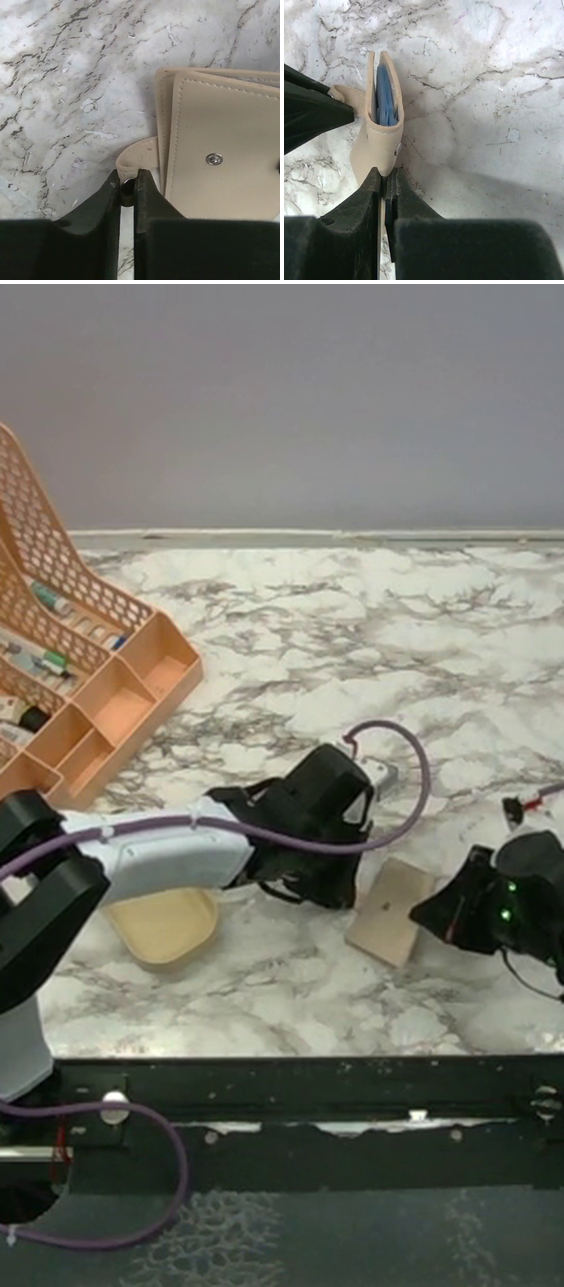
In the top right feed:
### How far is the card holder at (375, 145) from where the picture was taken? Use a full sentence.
Along the camera's viewing axis, the card holder at (375, 145) is 13.9 centimetres out.

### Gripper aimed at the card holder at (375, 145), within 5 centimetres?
yes

